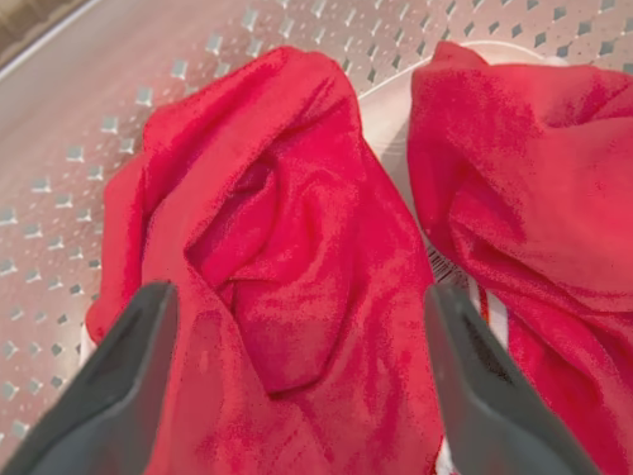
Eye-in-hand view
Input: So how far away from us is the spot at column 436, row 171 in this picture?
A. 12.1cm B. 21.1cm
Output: B
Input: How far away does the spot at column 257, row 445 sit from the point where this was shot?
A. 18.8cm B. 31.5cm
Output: A
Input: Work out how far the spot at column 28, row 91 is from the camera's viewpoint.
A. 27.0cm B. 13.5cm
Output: B
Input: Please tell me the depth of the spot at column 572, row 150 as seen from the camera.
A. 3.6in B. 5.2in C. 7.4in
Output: C
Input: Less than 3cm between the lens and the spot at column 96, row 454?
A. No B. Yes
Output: A
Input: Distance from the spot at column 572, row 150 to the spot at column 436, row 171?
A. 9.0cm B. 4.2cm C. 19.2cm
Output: B
